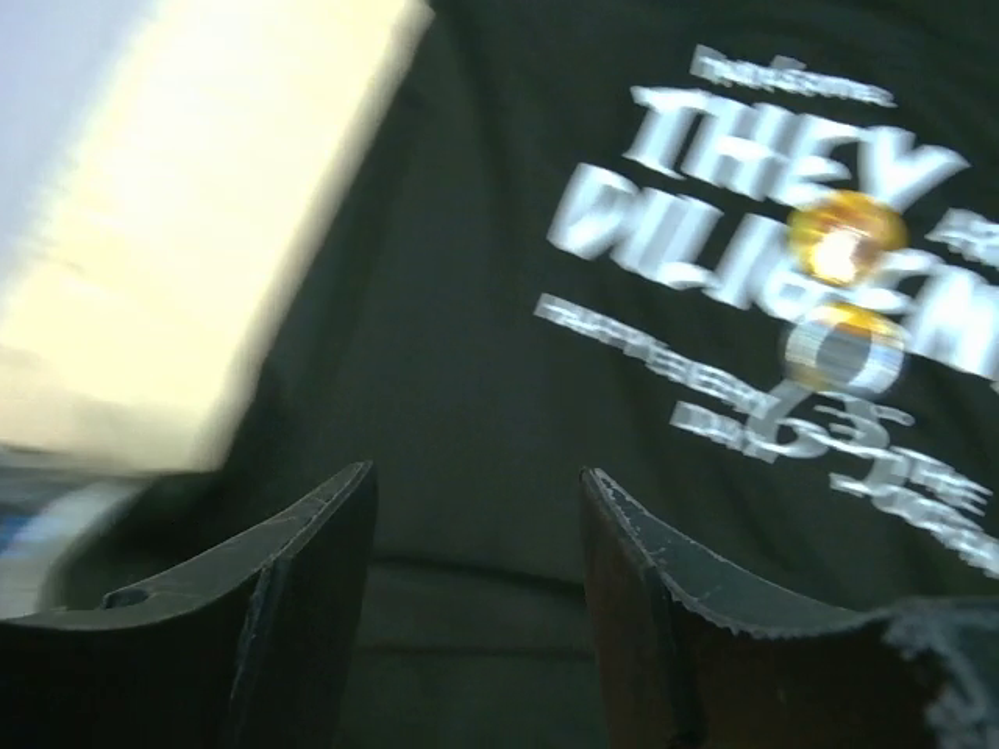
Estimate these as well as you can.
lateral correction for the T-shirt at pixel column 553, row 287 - right
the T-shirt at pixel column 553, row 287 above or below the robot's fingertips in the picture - above
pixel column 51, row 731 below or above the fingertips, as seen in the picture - below
